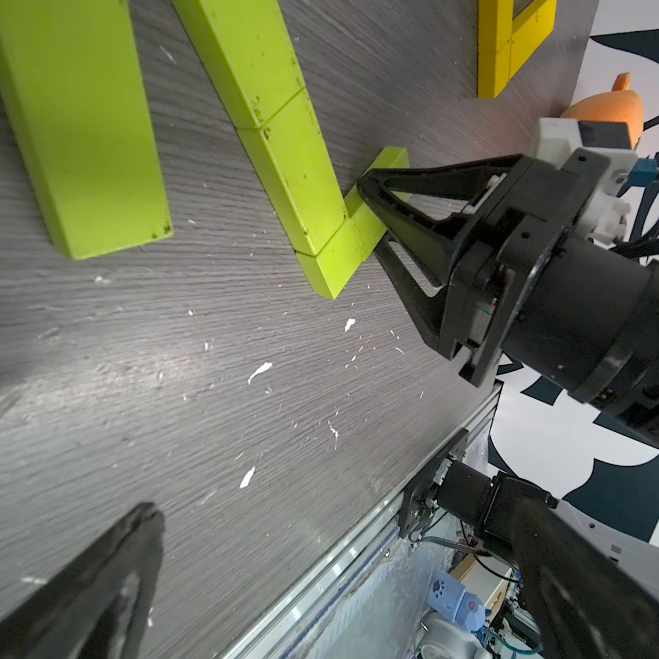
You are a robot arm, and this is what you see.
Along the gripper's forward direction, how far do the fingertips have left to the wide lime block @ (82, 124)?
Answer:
0.042 m.
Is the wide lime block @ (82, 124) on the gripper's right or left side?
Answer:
Left.
